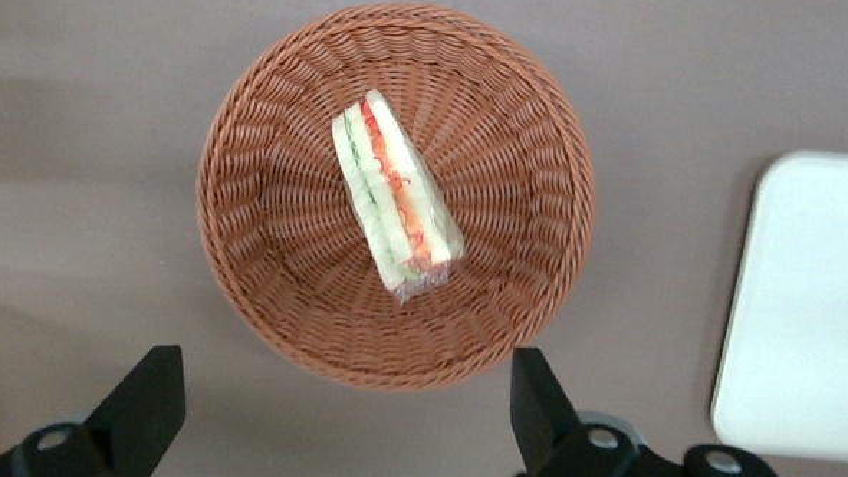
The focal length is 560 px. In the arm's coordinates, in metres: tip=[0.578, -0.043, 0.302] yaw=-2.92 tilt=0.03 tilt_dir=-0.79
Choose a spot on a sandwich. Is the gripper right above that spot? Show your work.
Sandwich: pixel (393, 194)
Spot straight below the gripper: (378, 215)
Offset right in the picture ≈ 0.009 m
Offset up in the picture ≈ 0.012 m
Picture right, in the arm's axes = (cos(yaw), sin(yaw)) = (cos(-2.92), sin(-2.92)) = (-0.976, -0.220)
Picture up, in the arm's axes = (-sin(yaw), cos(yaw)) = (0.220, -0.976)
Move = offset right * picture right + offset up * picture up = 0.009 * (-0.976, -0.220) + 0.012 * (0.220, -0.976) = (-0.006, -0.014) m
Target = tip + move = (0.578, -0.043) + (-0.006, -0.014) = (0.572, -0.057) m
Length of the move = sqrt((-0.006)^2 + (-0.014)^2) = 0.015 m
Lined up (within 0.02 m)? 0.015 < 0.02, so yes
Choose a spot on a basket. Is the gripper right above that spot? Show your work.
Basket: pixel (260, 242)
Spot straight below the gripper: (378, 215)
Offset right in the picture ≈ -0.100 m
Offset up in the picture ≈ -0.040 m
Picture right, in the arm's axes = (cos(yaw), sin(yaw)) = (cos(-2.92), sin(-2.92)) = (-0.976, -0.220)
Picture up, in the arm's axes = (-sin(yaw), cos(yaw)) = (0.220, -0.976)
Move = offset right * picture right + offset up * picture up = -0.100 * (-0.976, -0.220) + (-0.040) * (0.220, -0.976) = (0.089, 0.061) m
Target = tip + move = (0.578, -0.043) + (0.089, 0.061) = (0.667, 0.018) m
Length of the move = sqrt(0.089^2 + 0.061^2) = 0.108 m
Lined up (within 0.02 m)? 0.108 >= 0.02, so no
